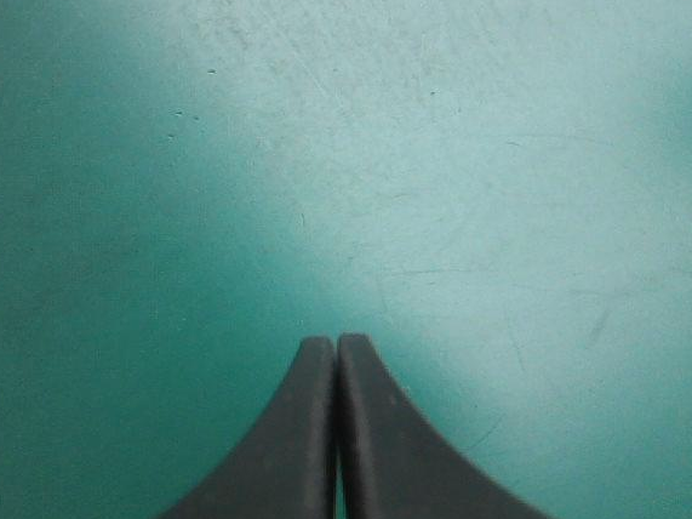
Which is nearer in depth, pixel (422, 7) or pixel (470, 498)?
pixel (470, 498)

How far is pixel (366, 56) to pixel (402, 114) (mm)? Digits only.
37

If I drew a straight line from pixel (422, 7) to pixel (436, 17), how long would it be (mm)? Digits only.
9

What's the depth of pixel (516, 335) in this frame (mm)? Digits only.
291

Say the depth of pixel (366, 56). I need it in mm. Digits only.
309

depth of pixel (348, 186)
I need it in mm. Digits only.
303

